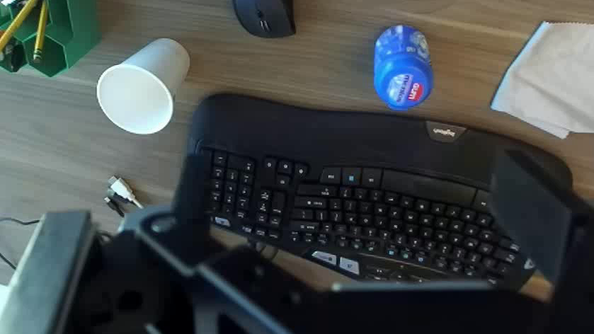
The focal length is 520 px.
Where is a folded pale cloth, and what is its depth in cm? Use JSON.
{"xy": [579, 77], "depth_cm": 55.1}
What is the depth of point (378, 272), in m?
0.69
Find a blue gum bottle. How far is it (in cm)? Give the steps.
Location: (402, 68)
Opposite edges: (373, 72), (430, 62)
Size in pixels = √((430 − 373)² + (72 − 62)²) = 58 px
Actual size ≈ 5.5 cm
Depth = focal length × actual size ÷ size in pixels = 520 × 5.5 ÷ 58 = 49.3 cm
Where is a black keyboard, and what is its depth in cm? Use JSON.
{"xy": [303, 127], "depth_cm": 64.1}
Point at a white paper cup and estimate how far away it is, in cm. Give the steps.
Location: (165, 64)
Opposite edges: (106, 116), (189, 66)
Size in pixels = √((189 − 106)² + (116 − 66)²) = 97 px
Actual size ≈ 11.2 cm
Depth = focal length × actual size ÷ size in pixels = 520 × 11.2 ÷ 97 = 60.0 cm
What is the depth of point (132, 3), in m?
0.63
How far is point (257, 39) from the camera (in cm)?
61.8
